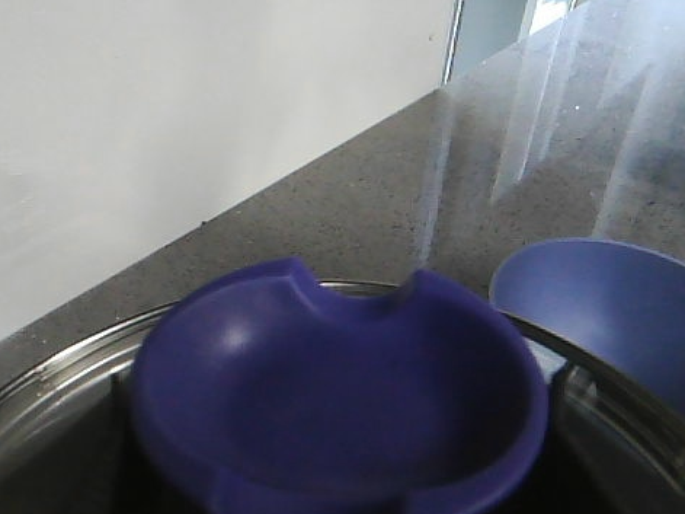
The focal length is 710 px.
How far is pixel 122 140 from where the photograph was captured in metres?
0.43

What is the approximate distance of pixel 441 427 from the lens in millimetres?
96

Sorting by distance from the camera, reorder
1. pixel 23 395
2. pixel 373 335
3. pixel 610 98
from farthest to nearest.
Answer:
pixel 610 98
pixel 23 395
pixel 373 335

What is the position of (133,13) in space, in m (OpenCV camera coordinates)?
(-0.117, -0.136, 0.394)

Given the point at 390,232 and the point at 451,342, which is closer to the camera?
the point at 451,342

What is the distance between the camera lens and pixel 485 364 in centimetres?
10.0

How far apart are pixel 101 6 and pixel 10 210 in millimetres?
120

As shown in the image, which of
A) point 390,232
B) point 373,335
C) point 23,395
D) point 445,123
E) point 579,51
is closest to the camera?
point 373,335

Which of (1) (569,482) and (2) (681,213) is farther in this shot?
(2) (681,213)

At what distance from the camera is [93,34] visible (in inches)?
14.95

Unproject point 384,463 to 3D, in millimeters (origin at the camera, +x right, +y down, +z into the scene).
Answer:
(5, 26, 93)

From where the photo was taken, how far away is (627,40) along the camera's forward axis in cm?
95.2

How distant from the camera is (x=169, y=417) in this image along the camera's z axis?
3.58 inches

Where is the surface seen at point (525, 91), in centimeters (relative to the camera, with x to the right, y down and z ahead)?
(20.3, -18.4, 78.8)

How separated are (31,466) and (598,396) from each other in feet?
0.45

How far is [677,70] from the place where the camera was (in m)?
0.88

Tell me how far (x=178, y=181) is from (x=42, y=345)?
140mm

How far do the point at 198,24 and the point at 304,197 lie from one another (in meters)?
0.17

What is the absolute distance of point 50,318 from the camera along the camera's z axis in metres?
0.43

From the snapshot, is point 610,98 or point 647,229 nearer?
point 647,229

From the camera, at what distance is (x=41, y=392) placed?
0.17 metres

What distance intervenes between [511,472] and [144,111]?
39.5 centimetres

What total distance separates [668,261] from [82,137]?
354 mm
